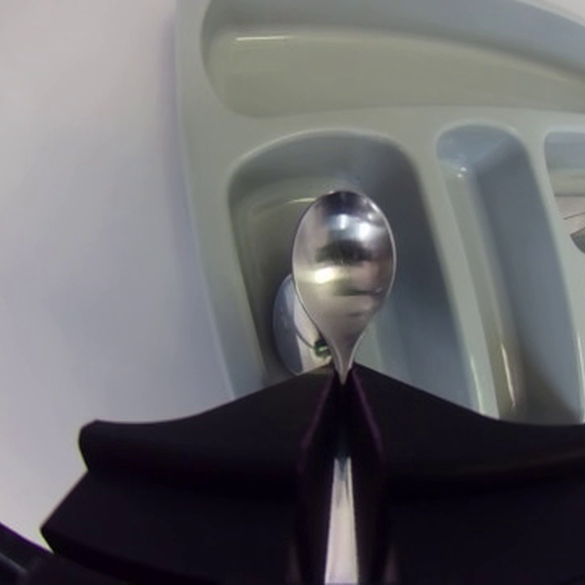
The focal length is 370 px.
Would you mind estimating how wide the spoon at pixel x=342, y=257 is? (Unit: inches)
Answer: Just about 1.0 in.
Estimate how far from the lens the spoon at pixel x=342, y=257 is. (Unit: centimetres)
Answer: Roughly 9.4 cm from the viewpoint.
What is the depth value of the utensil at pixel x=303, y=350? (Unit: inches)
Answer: Estimated at 4.4 in.
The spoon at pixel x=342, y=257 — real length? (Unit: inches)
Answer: I make the spoon at pixel x=342, y=257 about 2.0 in.
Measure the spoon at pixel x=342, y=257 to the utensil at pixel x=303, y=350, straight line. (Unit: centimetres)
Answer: It comes to 3.5 cm.
